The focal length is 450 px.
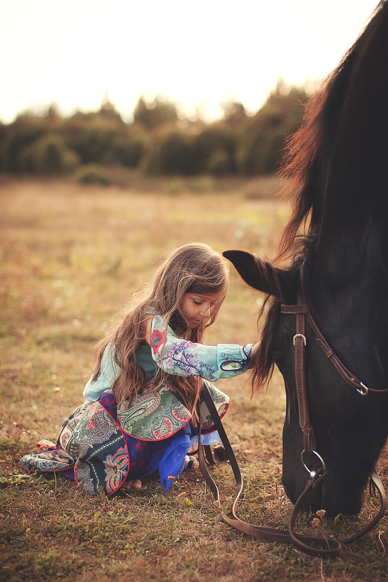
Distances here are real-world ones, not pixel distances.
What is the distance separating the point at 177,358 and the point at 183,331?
1.36 ft

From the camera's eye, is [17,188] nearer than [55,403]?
No

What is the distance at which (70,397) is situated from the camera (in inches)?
162

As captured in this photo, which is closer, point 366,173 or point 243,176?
point 366,173

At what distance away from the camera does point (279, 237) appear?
224 cm

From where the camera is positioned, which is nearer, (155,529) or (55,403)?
(155,529)

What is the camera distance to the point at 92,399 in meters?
2.79

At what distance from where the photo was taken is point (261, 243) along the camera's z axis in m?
10.4

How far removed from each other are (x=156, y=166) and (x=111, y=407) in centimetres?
3360

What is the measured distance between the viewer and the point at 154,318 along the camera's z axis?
8.03 feet

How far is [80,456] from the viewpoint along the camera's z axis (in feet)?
8.57

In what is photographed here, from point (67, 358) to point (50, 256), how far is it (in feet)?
17.1

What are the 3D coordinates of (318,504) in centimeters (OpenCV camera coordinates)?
(57, 98, 205)

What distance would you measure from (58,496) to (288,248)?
191 cm

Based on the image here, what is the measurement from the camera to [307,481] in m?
1.98

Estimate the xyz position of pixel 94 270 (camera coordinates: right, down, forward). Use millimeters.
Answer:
(-1930, -400, 8840)

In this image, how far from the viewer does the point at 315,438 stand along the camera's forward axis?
1952 millimetres

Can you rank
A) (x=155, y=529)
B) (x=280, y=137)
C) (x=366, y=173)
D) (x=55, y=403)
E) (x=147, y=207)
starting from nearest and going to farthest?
(x=366, y=173), (x=155, y=529), (x=55, y=403), (x=147, y=207), (x=280, y=137)

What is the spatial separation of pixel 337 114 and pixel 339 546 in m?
1.94

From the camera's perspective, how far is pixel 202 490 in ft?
8.79

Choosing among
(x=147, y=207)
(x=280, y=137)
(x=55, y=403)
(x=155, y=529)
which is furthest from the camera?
(x=280, y=137)

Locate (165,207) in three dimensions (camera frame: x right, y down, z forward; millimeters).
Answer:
(-1137, -3333, 18153)

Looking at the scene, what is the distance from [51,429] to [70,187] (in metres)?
24.6
